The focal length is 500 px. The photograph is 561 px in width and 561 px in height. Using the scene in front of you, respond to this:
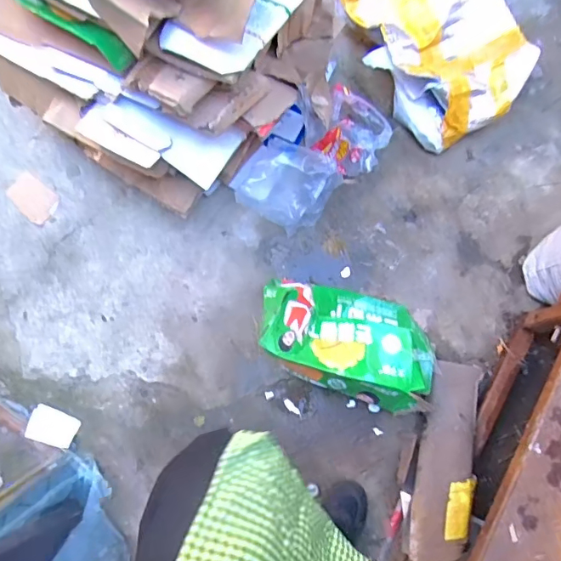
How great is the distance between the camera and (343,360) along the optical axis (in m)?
1.052

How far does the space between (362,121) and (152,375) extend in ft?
2.744

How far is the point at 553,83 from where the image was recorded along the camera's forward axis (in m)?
1.443

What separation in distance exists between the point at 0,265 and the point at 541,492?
130.5cm

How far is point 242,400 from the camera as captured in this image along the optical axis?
3.957 ft

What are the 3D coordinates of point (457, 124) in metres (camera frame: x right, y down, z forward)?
(0.453, -0.399, 1.272)

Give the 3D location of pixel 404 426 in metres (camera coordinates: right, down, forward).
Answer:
(0.292, 0.344, 1.175)

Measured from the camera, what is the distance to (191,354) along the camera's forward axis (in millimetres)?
1232

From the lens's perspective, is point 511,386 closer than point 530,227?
Yes

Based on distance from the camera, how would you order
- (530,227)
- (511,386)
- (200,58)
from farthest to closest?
(530,227) > (511,386) > (200,58)

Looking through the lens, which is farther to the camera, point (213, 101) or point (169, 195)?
point (169, 195)

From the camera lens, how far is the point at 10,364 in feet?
4.042

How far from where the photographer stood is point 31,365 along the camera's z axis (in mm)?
1231

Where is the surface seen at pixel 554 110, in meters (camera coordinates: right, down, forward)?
(0.780, -0.485, 1.416)

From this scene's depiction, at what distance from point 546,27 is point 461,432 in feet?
4.037

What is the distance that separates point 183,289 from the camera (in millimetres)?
1253

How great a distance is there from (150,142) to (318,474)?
33.55 inches

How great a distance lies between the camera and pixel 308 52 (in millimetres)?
1113

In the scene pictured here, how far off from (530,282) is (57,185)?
1246 mm

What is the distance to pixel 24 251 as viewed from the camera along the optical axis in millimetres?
1279

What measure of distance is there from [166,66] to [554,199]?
41.54 inches

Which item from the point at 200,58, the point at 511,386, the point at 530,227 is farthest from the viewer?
the point at 530,227
